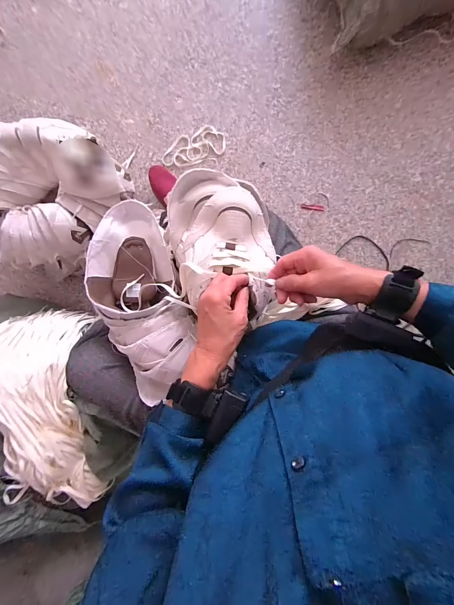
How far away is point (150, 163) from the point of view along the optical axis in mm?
903

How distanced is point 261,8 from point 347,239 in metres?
0.81

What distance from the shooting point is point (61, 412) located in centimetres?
62.3

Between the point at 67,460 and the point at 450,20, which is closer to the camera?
the point at 67,460

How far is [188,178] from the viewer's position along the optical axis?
41.5 cm

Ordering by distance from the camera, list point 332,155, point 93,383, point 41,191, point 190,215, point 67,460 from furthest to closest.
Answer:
1. point 332,155
2. point 41,191
3. point 67,460
4. point 93,383
5. point 190,215

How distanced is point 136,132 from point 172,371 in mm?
878

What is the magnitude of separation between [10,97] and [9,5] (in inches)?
12.07

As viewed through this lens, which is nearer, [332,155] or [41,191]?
[41,191]

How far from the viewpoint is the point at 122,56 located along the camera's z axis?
90.5 centimetres

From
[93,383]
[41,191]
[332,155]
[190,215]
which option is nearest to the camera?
[190,215]

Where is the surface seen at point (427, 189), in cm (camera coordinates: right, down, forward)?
(62.7, -35.5, 82.1)

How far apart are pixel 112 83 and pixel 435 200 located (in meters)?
1.14

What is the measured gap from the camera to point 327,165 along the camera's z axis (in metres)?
0.84

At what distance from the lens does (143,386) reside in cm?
47.1

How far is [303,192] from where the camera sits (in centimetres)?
85.5

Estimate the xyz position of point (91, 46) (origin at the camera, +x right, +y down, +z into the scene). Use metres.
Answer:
(-0.470, -0.891, 0.913)

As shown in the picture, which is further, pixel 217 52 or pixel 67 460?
pixel 217 52

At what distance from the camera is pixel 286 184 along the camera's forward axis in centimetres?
86.2

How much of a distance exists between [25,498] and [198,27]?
1448 mm

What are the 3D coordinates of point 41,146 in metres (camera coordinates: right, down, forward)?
(-0.468, -0.395, 0.661)

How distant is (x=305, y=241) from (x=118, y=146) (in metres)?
0.72

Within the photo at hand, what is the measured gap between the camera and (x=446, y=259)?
81.9cm
